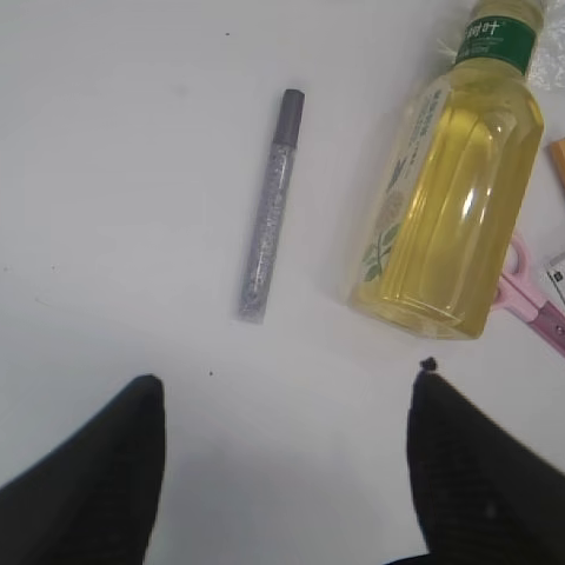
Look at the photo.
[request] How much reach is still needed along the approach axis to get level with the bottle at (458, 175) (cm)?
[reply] ~18 cm
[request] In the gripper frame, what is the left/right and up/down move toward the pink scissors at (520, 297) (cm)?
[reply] 14 cm right, then 6 cm down
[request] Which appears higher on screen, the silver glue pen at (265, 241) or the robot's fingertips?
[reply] the silver glue pen at (265, 241)
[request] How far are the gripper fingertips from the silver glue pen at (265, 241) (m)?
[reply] ~0.19 m
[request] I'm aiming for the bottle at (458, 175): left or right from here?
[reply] right
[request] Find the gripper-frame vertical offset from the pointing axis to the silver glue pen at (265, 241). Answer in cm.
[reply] 2 cm down
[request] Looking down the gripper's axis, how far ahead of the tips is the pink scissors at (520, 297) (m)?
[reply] ~0.21 m
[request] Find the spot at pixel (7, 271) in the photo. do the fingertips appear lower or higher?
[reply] lower
